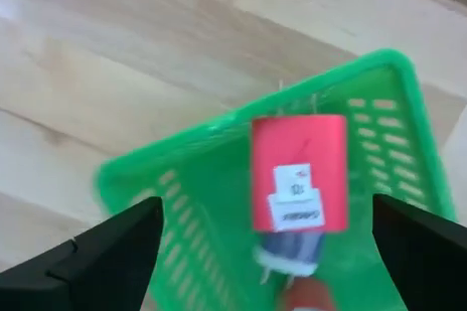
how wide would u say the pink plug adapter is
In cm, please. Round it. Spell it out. Three centimetres
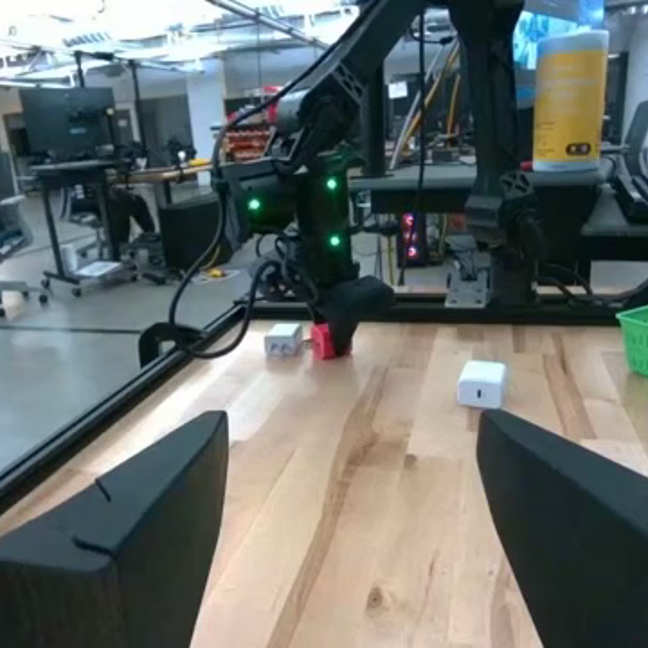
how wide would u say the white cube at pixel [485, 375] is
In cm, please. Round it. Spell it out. Four centimetres
